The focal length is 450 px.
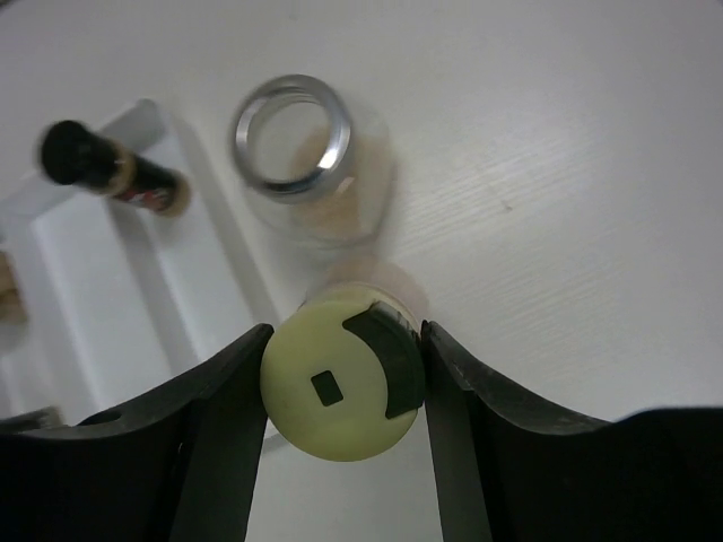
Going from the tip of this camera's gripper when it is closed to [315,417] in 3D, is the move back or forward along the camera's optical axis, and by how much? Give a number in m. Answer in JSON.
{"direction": "back", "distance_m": 0.028}

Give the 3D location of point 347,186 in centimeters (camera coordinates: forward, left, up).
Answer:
(24.9, 0.9, 4.9)

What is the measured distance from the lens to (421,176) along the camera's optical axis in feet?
1.05

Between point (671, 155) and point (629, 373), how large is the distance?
144 mm

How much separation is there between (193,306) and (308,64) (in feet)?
0.69

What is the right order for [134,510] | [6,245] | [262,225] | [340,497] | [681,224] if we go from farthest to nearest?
[6,245] → [262,225] → [340,497] → [681,224] → [134,510]

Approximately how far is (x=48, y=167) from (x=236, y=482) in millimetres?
250

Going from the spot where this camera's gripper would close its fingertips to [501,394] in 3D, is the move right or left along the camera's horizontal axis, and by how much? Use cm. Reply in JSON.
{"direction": "right", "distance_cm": 3.1}

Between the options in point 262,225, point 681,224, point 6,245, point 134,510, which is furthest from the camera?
point 6,245

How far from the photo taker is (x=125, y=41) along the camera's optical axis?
1.276ft

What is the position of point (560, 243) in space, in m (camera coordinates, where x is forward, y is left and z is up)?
(0.298, -0.132, 0.021)

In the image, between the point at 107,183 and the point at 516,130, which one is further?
the point at 516,130

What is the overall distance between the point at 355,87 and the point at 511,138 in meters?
0.12

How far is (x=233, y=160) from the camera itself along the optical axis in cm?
24.0

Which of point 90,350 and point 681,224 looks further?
point 90,350

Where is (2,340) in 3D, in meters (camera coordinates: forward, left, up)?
(0.386, 0.316, -0.058)

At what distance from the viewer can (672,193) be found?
286 millimetres

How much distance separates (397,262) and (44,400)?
1.046 feet

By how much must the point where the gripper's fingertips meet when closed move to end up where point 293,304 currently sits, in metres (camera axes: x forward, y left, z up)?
(0.185, 0.047, -0.003)

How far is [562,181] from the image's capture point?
0.30 metres

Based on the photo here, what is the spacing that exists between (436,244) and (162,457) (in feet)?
0.87

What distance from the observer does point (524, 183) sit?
30.6 cm

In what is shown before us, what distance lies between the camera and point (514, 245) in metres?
0.30

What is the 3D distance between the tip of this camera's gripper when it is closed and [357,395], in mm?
33

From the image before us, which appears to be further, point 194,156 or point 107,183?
point 194,156

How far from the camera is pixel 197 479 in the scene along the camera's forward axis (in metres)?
0.08

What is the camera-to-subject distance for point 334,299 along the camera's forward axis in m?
0.12
